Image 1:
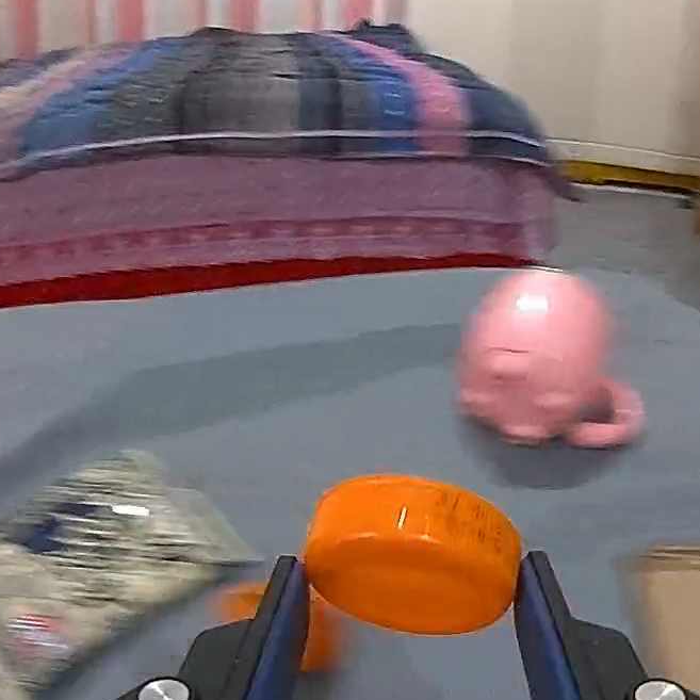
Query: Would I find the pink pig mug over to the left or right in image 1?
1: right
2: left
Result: 1
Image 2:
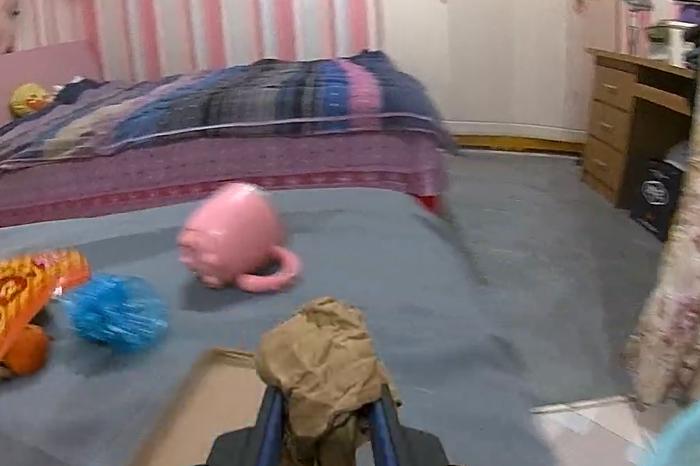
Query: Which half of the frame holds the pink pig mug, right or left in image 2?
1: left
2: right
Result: 1
